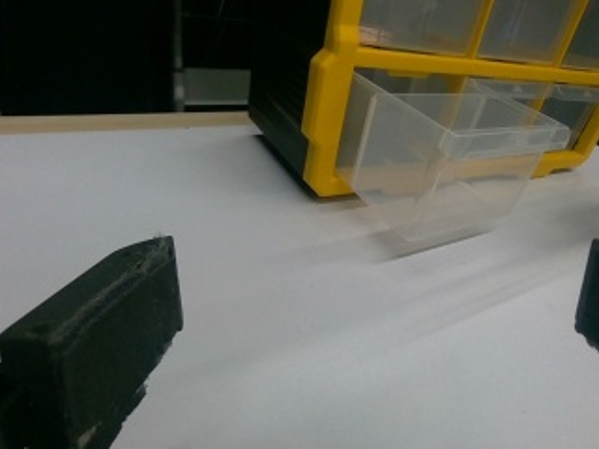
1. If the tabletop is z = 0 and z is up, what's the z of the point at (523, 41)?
Its height is 14.1 centimeters.
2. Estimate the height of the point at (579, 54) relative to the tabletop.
Its height is 13.6 centimeters.
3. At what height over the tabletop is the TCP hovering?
I'd estimate 10.5 centimeters.
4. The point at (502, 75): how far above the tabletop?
Its height is 11.2 centimeters.
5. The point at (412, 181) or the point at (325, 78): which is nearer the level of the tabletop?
It's the point at (412, 181).
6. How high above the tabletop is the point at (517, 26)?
Its height is 15.2 centimeters.
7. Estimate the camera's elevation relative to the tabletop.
The camera is at 17.1 centimeters.
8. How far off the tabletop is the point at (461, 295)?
Its height is 0.0 centimeters.
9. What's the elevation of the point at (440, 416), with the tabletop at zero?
Its height is 0.0 centimeters.
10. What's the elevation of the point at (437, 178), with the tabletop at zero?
Its height is 7.2 centimeters.
